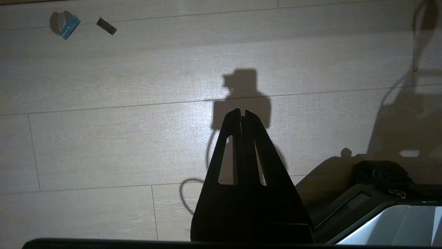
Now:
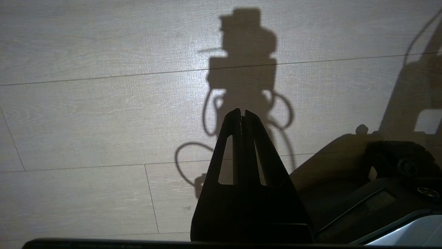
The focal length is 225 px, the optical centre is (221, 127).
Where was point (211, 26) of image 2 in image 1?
[214, 66]
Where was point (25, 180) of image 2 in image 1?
[38, 200]
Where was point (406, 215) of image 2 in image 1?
[377, 207]
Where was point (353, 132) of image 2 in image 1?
[339, 155]
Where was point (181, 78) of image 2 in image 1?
[188, 107]
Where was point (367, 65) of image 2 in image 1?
[343, 97]
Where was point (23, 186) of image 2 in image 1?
[36, 207]
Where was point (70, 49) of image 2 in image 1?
[98, 83]
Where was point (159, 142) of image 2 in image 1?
[166, 164]
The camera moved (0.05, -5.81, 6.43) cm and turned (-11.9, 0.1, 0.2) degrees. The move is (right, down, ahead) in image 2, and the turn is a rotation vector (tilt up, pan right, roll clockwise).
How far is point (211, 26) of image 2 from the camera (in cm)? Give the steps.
Match in image 1: (214, 66)
Lens distortion: small
Without the rotation = (214, 66) rotated by (11.9, -0.1, -0.2) degrees = (213, 12)
Disparity in y = 12 - 26 = -14 px
Pixels from centre = 12 - 127 = -115 px
Depth = (focal length * move down - pixels from centre * move ahead) / disparity = (225 * (-5.81) - (-115) * 6.43) / (-14) = (-1307.25 - (-739.45)) / (-14) = -567.8 / (-14) = 40.6 cm
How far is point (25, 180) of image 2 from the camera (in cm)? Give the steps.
Match in image 1: (38, 200)
Lens distortion: small
Without the rotation = (38, 200) rotated by (11.9, -0.1, -0.2) degrees = (46, 152)
Disparity in y = 152 - 180 = -28 px
Pixels from centre = 152 - 127 = 25 px
Depth = (focal length * move down - pixels from centre * move ahead) / disparity = (225 * (-5.81) - 25 * 6.43) / (-28) = (-1307.25 - 160.75) / (-28) = -1468 / (-28) = 52.4 cm
